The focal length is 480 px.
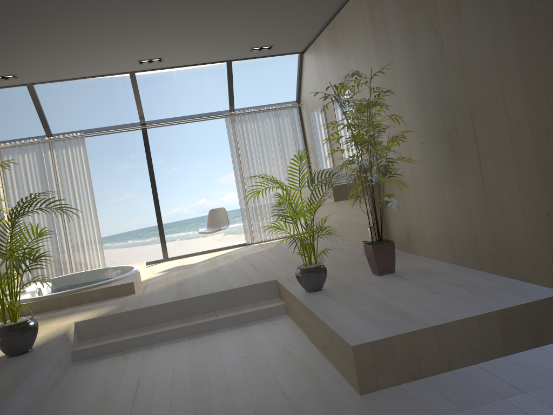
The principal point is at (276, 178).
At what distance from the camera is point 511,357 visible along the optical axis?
8.75ft

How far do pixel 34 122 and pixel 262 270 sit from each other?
13.4m

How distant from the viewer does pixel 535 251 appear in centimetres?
300

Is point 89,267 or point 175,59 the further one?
point 89,267

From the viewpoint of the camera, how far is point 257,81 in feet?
58.1

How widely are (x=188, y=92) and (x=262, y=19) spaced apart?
41.4 ft

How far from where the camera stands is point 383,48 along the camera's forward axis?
4569 millimetres

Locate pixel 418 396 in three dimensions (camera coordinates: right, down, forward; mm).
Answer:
(717, 1099, 2410)

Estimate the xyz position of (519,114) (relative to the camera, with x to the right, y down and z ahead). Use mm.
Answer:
(1497, -398, 2948)

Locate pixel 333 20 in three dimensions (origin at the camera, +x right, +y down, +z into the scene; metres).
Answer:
(0.68, -1.89, 5.72)

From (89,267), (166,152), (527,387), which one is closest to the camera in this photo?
(527,387)

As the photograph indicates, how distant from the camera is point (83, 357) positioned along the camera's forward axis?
395 cm

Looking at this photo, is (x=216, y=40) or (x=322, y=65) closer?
(x=216, y=40)

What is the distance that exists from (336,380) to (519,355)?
1.04 metres

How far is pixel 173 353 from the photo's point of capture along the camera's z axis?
3.73m

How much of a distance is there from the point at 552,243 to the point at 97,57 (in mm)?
5133

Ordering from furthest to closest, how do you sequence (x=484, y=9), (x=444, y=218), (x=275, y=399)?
(x=444, y=218) > (x=484, y=9) > (x=275, y=399)

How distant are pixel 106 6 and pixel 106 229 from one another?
43.8 ft

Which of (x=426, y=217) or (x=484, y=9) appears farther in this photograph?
(x=426, y=217)

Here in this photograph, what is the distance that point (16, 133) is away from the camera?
50.1 feet

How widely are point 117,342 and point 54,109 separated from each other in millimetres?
14004

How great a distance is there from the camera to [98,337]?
4.22m

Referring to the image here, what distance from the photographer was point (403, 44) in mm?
4193
